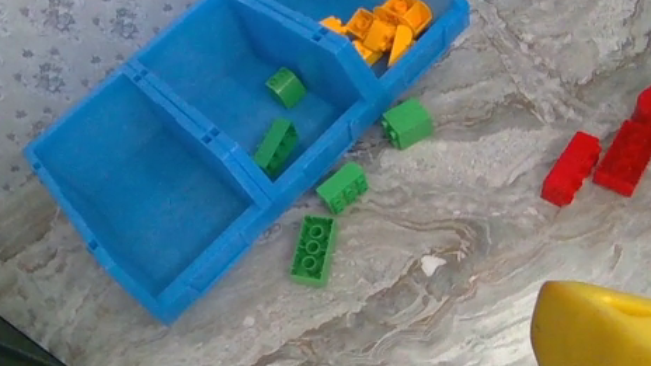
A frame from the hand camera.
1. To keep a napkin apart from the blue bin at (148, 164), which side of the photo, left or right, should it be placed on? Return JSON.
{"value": "right"}
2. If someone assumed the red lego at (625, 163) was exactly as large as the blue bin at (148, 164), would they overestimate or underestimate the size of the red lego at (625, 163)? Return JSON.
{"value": "overestimate"}
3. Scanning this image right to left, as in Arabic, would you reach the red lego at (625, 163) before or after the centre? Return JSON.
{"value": "before"}
